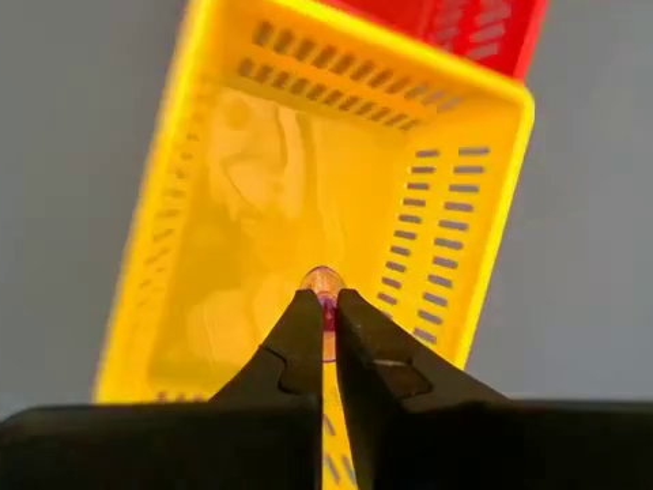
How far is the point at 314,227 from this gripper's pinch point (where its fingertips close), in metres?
0.081

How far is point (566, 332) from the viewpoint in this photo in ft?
0.804

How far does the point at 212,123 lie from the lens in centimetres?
16.6

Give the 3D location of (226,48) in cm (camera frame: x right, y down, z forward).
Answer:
(-3.3, -6.4, 13.9)

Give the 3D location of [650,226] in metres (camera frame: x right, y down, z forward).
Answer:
(0.177, -0.010, 0.260)

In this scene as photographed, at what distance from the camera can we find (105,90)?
0.507ft

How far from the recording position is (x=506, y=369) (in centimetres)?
23.3

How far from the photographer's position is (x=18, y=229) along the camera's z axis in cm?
14.8

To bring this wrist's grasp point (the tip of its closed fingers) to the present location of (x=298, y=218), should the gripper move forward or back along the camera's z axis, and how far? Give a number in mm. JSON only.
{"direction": "forward", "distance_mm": 74}

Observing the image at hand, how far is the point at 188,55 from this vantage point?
11.1cm

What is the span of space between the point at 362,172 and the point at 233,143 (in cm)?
5.6

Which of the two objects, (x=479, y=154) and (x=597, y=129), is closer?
(x=479, y=154)

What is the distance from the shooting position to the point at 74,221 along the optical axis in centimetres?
15.4

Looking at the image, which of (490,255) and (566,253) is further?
(566,253)

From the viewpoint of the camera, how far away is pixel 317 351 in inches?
2.90

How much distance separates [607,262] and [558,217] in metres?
0.043

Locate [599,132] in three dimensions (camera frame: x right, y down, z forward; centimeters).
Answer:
(14.0, -5.8, 24.1)

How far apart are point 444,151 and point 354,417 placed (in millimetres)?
123

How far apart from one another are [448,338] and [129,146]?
0.135 meters

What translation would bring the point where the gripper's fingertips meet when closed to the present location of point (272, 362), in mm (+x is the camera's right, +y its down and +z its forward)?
(-8, 0, -41)

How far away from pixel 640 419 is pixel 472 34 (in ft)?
0.552

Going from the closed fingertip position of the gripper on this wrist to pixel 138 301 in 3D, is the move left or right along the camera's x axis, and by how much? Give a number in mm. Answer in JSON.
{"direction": "left", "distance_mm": 51}

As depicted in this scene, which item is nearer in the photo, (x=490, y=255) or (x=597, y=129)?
(x=490, y=255)

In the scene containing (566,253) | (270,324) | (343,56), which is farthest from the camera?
(566,253)

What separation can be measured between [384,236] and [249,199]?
0.061m

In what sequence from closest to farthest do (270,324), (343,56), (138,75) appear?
(343,56), (138,75), (270,324)

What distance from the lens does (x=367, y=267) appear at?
0.639ft
